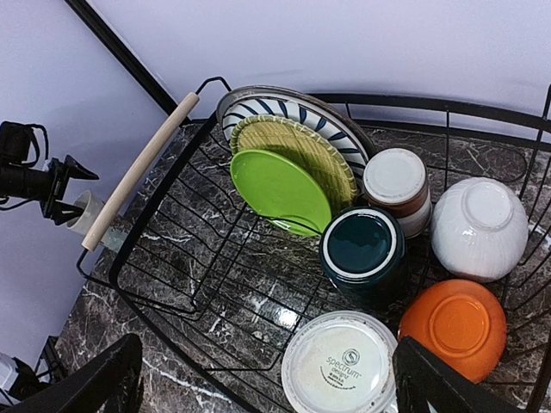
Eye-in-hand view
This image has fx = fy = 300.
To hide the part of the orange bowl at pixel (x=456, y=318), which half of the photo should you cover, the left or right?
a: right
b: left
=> a
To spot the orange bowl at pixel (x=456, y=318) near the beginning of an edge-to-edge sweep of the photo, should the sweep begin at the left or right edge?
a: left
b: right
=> b
